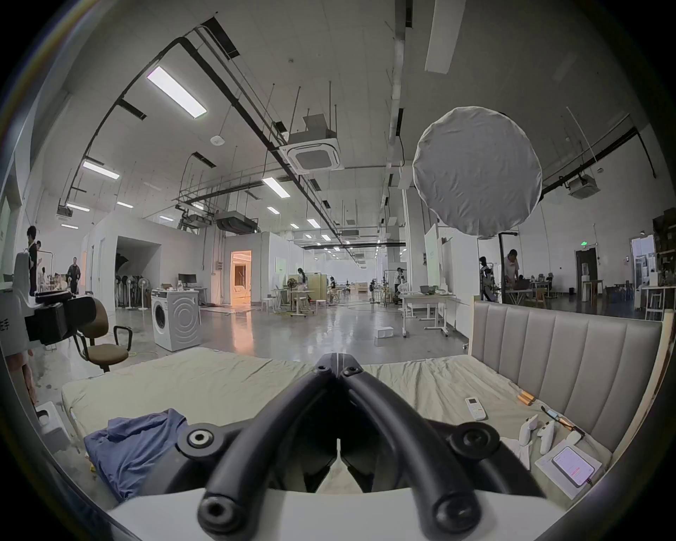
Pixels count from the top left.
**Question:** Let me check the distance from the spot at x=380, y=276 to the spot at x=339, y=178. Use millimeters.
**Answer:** Approximately 4199mm

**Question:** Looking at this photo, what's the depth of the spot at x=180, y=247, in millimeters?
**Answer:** Approximately 6039mm

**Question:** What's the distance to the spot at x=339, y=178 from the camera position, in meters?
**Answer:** Approximately 7.267m

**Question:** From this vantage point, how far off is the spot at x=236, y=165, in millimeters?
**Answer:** Approximately 5789mm

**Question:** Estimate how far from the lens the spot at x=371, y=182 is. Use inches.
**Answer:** Approximately 291.5in

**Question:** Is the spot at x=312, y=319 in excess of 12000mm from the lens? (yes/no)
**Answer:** No

